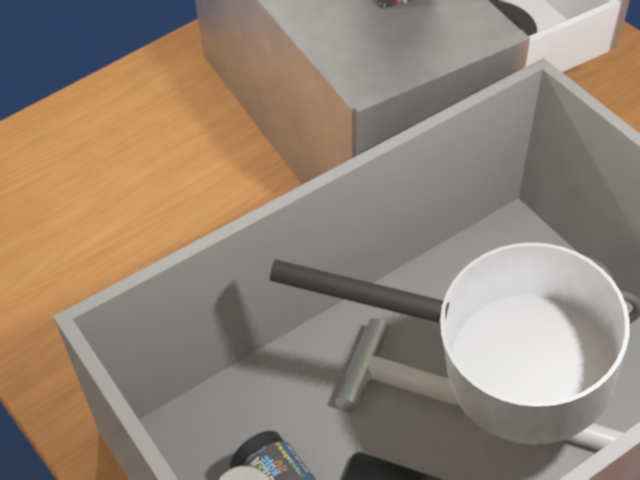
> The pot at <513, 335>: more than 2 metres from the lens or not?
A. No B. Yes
A
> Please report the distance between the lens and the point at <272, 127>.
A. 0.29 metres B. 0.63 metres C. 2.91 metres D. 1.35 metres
D
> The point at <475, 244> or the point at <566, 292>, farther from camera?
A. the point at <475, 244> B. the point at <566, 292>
A
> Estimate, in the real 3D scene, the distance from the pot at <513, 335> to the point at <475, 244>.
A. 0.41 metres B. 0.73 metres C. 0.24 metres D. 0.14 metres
C
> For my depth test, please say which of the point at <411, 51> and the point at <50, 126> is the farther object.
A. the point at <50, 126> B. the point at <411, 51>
A
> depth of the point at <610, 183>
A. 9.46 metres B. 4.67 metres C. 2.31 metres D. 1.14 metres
D
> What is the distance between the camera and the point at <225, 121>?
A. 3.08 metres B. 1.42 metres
B
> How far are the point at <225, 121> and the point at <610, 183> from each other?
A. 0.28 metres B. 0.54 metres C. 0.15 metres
B
